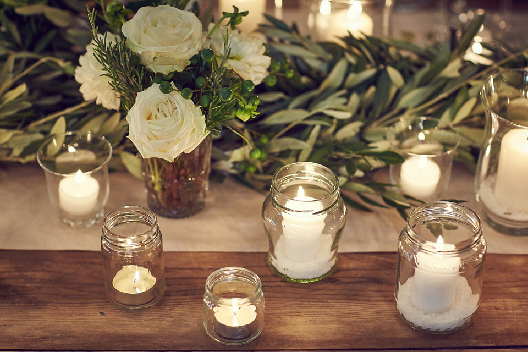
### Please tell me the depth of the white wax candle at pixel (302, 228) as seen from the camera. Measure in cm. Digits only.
71.1

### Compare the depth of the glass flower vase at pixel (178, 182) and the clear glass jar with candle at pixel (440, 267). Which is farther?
glass flower vase

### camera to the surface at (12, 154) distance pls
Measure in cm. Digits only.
83.6

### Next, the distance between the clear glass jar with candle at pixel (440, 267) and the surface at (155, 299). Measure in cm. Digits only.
25.3

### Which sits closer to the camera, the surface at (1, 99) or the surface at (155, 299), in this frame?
surface at (155, 299)

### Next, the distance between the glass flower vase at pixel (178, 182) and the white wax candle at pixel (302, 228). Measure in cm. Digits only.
14.6

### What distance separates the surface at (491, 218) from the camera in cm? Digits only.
79.1

